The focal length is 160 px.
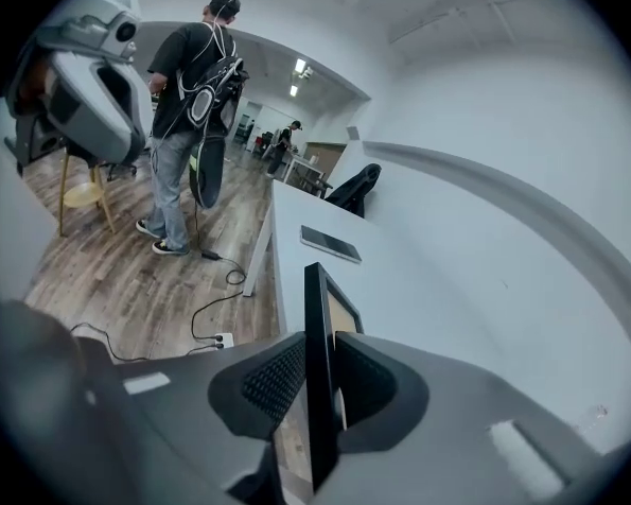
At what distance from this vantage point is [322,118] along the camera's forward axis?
4602mm

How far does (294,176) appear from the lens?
4913mm

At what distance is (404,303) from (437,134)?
149.3 cm

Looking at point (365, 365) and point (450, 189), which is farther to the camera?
point (450, 189)

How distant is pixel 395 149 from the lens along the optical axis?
5.006ft

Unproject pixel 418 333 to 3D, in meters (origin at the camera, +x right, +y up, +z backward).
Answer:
(0.215, -0.171, -0.275)

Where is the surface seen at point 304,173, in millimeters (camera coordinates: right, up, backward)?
(-336, 2399, -4565)

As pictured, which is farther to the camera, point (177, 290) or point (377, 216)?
point (377, 216)

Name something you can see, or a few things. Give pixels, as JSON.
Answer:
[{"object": "person", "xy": [192, 93]}]

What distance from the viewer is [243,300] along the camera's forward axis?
0.99 metres

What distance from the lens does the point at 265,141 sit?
4.84 metres

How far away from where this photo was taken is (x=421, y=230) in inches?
44.26

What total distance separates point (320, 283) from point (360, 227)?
0.63 metres

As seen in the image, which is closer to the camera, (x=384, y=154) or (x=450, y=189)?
(x=450, y=189)

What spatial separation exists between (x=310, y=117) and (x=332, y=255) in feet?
22.55

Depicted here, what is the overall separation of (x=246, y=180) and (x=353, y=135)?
2151 millimetres

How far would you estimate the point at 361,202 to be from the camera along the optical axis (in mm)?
1635

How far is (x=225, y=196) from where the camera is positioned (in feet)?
6.54
